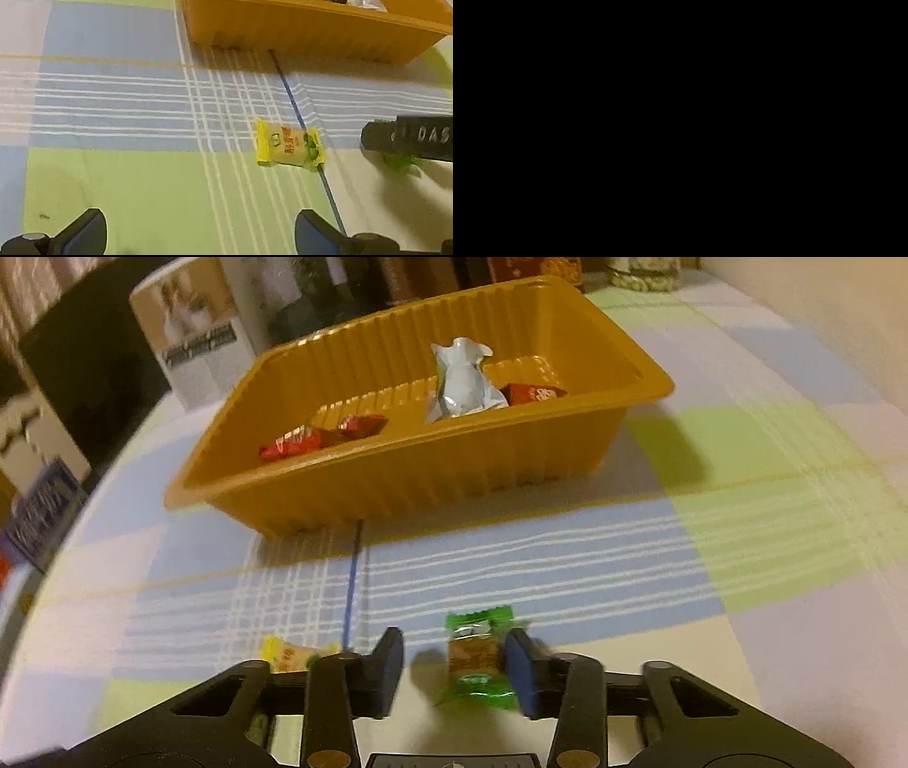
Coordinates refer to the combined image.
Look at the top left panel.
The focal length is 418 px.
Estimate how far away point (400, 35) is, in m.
0.308
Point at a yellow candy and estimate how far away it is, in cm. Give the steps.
Location: (289, 143)
Opposite edges: (286, 165), (291, 127)
Apparent span = sqrt((291 - 286)^2 + (165 - 127)^2) = 38 px
Real span ≈ 2.4 cm
Depth = focal length * real span / apparent span = 418 * 2.4 / 38 = 26.4 cm
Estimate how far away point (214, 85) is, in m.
0.286
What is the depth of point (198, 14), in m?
0.278
